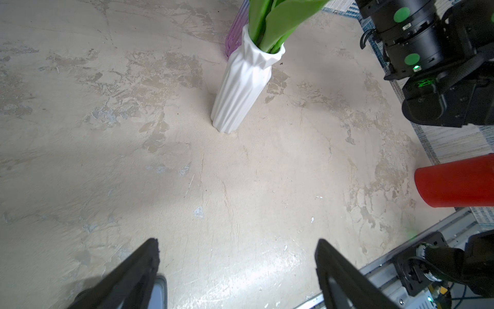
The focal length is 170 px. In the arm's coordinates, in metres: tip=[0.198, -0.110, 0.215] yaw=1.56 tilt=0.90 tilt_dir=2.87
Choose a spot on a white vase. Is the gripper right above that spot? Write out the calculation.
White vase: at (247, 73)
Spot straight below the gripper: (198, 233)
Error right in the image ≈ 0.026 m
Error up in the image ≈ 0.169 m
Image right, in the arm's axes = (cos(yaw), sin(yaw)) = (cos(1.56), sin(1.56)) = (0.011, 1.000)
Image up, in the arm's axes = (-sin(yaw), cos(yaw)) = (-1.000, 0.011)
Move = error right × image right + error up × image up = 0.026 × (0.011, 1.000) + 0.169 × (-1.000, 0.011) = (-0.169, 0.028) m
Target = tip + move = (0.198, -0.110) + (-0.169, 0.028) = (0.029, -0.082) m
Distance to move = √((-0.169)² + 0.028²) = 0.171 m
Lined up (within 0.02 m)? 0.171 ≥ 0.02, so no
